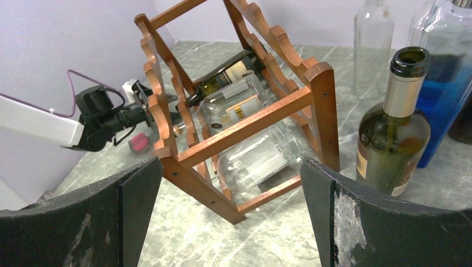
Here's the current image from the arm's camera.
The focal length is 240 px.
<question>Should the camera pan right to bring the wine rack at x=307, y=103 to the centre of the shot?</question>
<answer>yes</answer>
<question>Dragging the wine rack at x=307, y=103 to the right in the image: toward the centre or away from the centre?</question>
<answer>away from the centre</answer>
